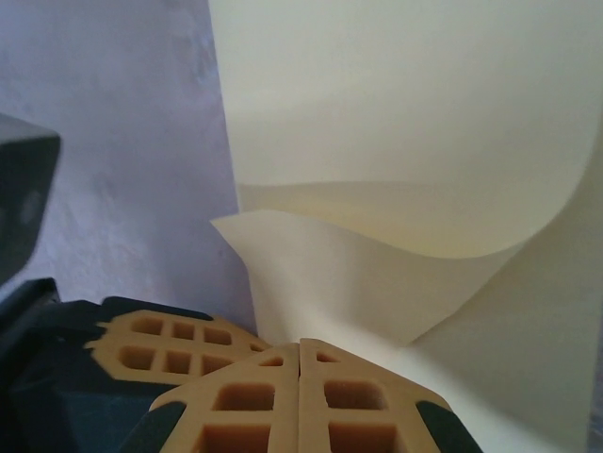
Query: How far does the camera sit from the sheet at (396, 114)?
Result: about 8.5 centimeters
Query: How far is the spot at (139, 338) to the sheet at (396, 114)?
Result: about 10.0 centimeters
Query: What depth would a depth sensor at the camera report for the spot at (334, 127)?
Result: about 9.7 centimeters
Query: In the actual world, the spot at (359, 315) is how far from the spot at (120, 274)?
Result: about 17.8 centimeters
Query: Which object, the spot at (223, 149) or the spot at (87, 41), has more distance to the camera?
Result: the spot at (87, 41)
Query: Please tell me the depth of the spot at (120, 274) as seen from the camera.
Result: about 23.0 centimeters
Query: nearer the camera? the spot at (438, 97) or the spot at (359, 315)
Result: the spot at (438, 97)
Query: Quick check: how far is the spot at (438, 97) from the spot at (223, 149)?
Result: about 7.7 centimeters
